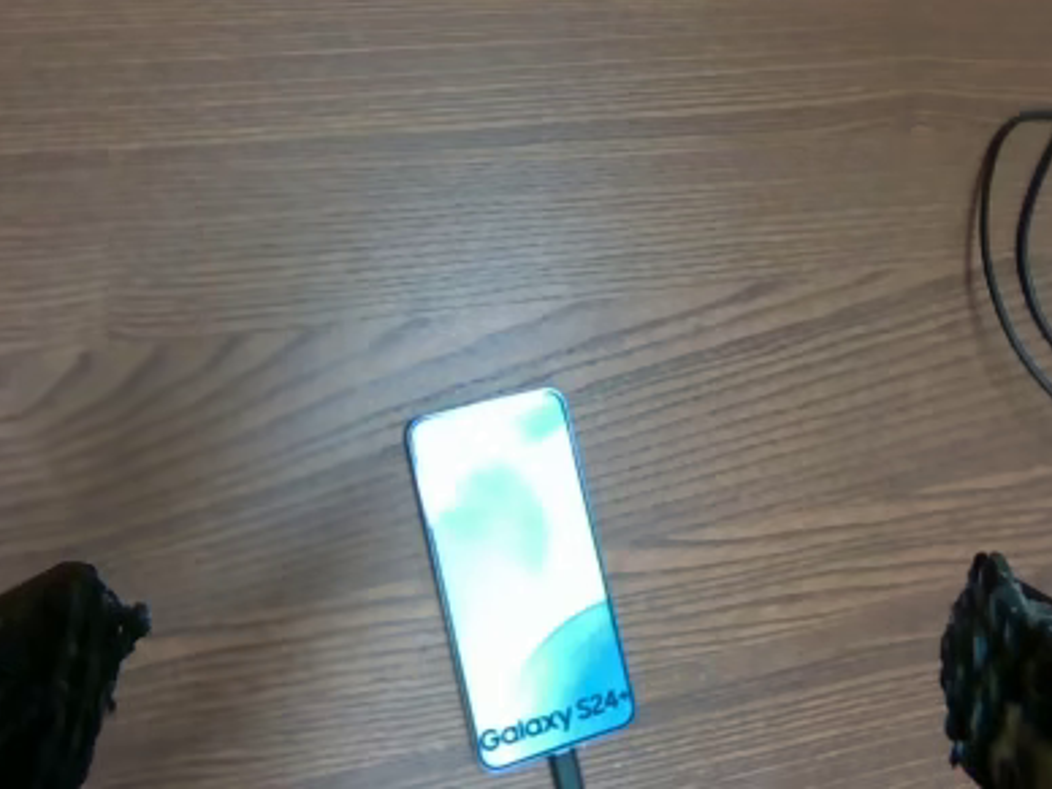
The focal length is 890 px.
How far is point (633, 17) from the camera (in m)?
0.474
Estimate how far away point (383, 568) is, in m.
0.394
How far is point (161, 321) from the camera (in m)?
0.388
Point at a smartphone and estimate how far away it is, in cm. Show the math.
Location: (538, 657)
Opposite edges: (442, 596), (601, 560)
Apparent size = sqrt((601 - 442)^2 + (596 - 560)^2) = 163 px
Physical size: about 7.4 cm
Depth = focal length * physical size / apparent size = 890 * 7.4 / 163 = 40.4 cm
